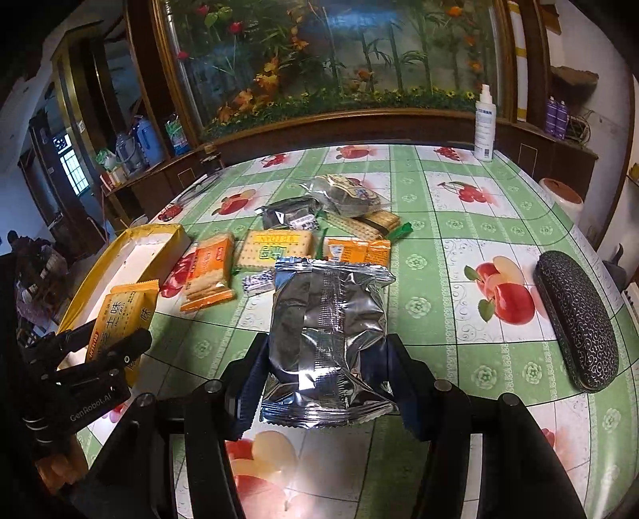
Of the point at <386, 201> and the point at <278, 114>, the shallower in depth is the point at <386, 201>.
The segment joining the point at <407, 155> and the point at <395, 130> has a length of 75.0 cm.
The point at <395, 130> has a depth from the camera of 101.7 cm.
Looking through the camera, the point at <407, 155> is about 44.7 cm away.
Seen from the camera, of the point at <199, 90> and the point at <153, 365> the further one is the point at <199, 90>.
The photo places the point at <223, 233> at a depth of 31.5 cm.
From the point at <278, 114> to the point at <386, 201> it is 110.4 cm.
